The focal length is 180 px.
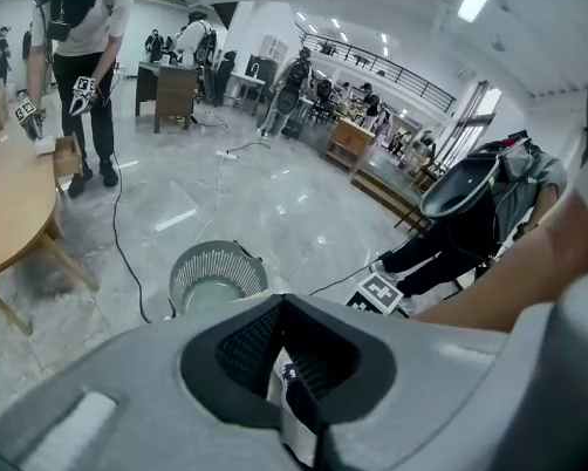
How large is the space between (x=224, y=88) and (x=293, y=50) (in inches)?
99.95

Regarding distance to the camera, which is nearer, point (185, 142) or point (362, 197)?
point (185, 142)

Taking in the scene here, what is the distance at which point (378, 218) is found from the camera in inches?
83.35

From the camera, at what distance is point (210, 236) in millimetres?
1033

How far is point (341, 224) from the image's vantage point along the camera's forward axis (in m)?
1.682

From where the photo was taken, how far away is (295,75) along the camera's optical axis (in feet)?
6.482

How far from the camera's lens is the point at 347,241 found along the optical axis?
5.044ft

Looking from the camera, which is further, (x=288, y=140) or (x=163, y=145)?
(x=288, y=140)

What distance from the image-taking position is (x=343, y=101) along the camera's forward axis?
11.519ft

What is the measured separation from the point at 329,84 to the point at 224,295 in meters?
4.832

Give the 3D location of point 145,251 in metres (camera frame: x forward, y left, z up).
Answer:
(0.789, 0.794, -0.111)

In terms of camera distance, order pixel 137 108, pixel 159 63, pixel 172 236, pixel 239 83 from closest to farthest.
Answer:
1. pixel 172 236
2. pixel 159 63
3. pixel 137 108
4. pixel 239 83

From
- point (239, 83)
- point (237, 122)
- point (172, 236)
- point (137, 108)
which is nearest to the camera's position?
point (172, 236)

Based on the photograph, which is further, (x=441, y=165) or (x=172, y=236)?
(x=441, y=165)

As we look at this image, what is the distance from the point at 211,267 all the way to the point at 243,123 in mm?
2908

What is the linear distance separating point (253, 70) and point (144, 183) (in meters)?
3.633

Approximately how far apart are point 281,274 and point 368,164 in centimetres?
292.5

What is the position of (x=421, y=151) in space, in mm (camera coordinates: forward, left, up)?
(3180, -2865, 1765)

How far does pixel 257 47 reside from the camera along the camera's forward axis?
2724 millimetres

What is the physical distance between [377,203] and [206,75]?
297.0 cm

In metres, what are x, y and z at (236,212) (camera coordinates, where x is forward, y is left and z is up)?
(1.247, 0.426, 0.162)

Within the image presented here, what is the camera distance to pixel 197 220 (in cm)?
106.0

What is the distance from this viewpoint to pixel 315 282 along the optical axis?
1.123 metres
